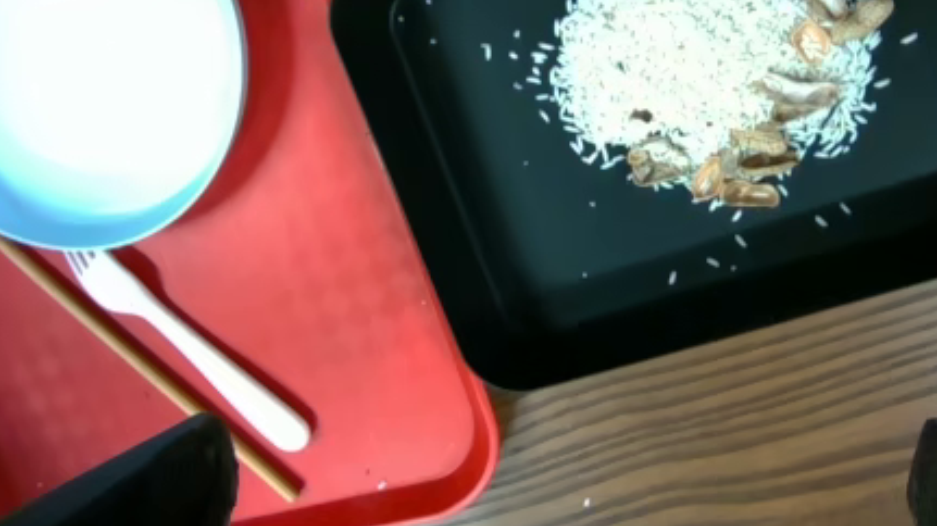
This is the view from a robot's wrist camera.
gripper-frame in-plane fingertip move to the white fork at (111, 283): 22.6 cm to the left, 11.1 cm down.
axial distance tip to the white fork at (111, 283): 21.9 cm.
